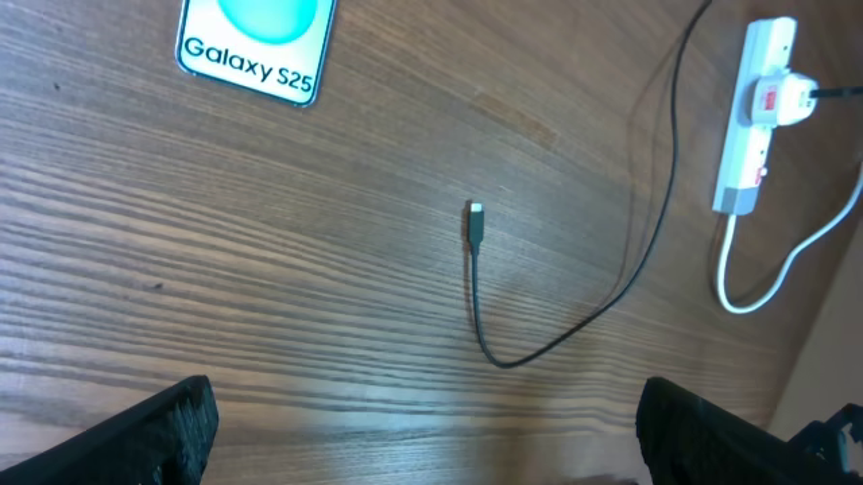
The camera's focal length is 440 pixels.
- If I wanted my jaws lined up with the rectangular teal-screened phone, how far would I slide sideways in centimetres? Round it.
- left 9 cm
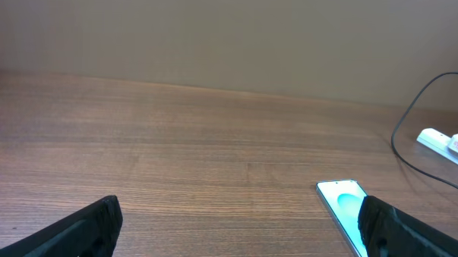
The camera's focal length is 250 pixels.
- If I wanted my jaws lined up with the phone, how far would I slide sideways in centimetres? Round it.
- right 14 cm
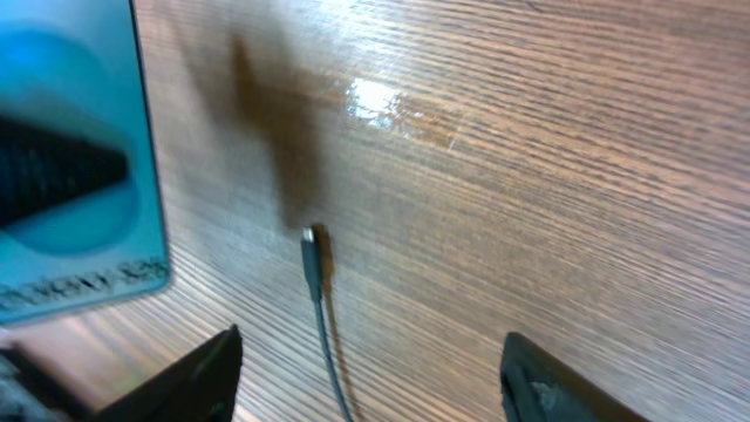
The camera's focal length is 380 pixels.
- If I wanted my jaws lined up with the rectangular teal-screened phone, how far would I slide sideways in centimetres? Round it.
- left 12 cm
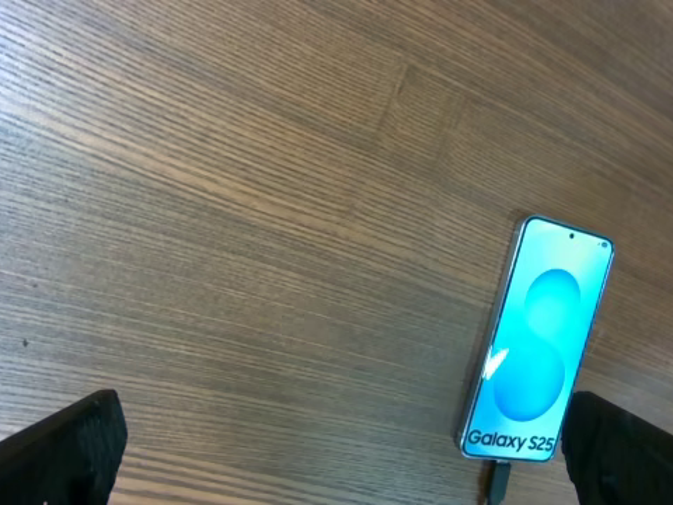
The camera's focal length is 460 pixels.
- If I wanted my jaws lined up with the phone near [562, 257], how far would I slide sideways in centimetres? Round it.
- right 13 cm
